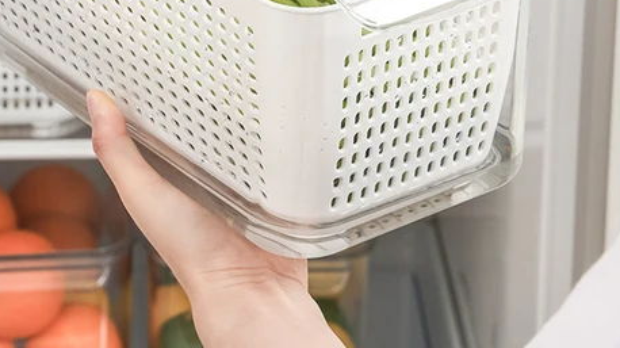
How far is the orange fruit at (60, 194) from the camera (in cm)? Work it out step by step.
Edges: (10, 194), (98, 194)
Actual span ≈ 6.7 cm
Span in the image = 98 - 10 = 88 px
Focal length ≈ 2730 px
Depth = focal length · actual span / span in the image = 2730 · 6.7 / 88 = 207.9 cm
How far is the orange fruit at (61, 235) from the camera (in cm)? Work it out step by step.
Edges: (25, 228), (93, 228)
Actual span ≈ 5.1 cm
Span in the image = 93 - 25 = 68 px
Depth = focal length · actual span / span in the image = 2730 · 5.1 / 68 = 204.7 cm
